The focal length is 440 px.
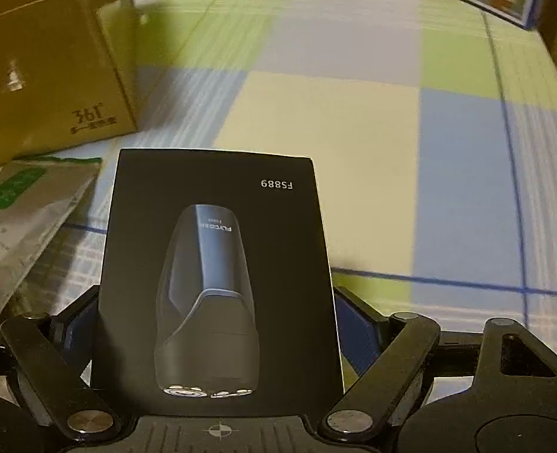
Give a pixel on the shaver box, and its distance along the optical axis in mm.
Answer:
(217, 282), 109 mm

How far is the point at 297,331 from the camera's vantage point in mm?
114

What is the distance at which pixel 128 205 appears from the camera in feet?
0.41

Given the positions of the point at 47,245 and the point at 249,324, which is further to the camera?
the point at 47,245

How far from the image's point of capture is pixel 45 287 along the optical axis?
9.64 inches

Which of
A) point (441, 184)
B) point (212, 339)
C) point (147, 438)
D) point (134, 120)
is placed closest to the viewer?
point (147, 438)

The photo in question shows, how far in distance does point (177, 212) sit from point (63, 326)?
1.83 inches

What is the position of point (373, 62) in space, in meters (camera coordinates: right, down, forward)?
(0.083, -0.136, 0.351)

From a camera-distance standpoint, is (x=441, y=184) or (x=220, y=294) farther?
(x=441, y=184)

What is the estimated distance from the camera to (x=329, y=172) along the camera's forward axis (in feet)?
0.95

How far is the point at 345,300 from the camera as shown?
12.1 centimetres

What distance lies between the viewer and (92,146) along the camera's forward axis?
1.018 ft

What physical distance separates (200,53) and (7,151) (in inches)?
7.38

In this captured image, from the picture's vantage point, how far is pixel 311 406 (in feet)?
0.34

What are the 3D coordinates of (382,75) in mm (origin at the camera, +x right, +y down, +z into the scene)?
(88, -121, 342)

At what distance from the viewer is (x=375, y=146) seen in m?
0.30

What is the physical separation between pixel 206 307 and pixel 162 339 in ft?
0.04

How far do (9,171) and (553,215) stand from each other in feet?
1.23
